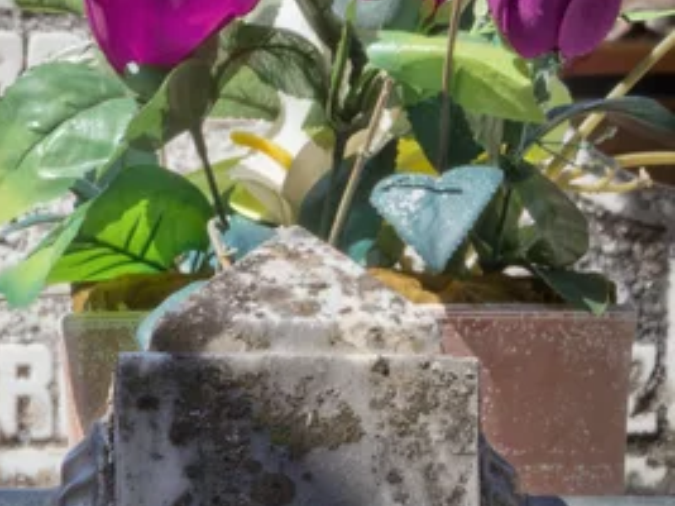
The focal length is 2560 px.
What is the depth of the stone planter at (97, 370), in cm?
212.1
